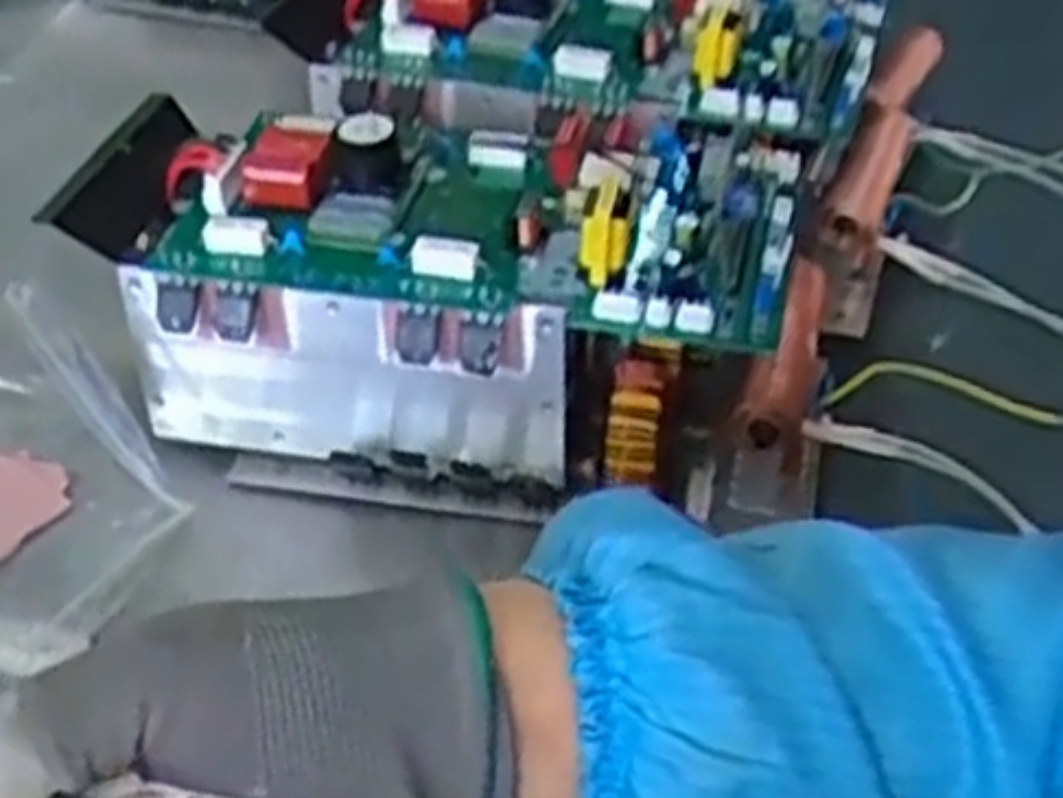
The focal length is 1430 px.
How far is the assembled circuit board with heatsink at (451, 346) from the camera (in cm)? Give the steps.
Edge pixels: (34, 215), (791, 269)
Actual size ≈ 30.6 cm
Size in pixels = sqrt((791 - 34)^2 + (269 - 215)^2) = 759 px
Distance = focal length * actual size / size in pixels = 1430 * 30.6 / 759 = 57.7 cm
